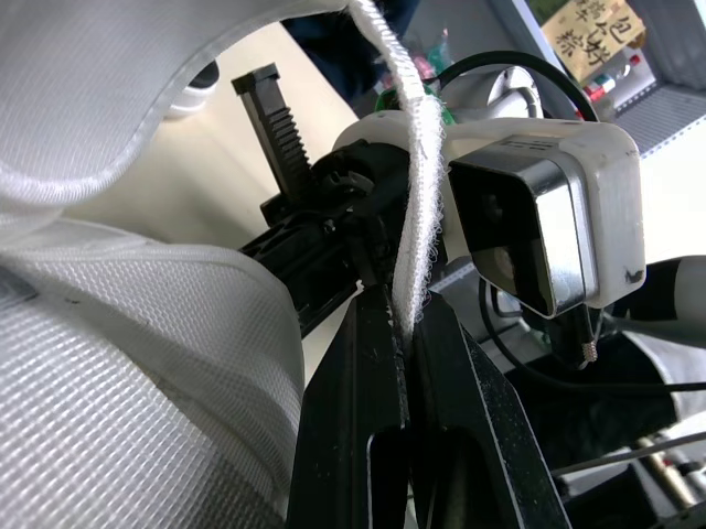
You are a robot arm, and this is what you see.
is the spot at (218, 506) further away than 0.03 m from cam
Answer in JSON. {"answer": true}
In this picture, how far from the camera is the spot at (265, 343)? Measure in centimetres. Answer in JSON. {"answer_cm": 9.6}
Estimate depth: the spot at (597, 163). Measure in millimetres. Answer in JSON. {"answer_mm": 94}
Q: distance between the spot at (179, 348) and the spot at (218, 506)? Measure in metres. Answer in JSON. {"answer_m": 0.029}
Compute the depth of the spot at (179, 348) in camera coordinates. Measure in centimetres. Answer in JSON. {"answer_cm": 8.3}
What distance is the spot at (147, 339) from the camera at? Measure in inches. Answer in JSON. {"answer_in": 3.2}
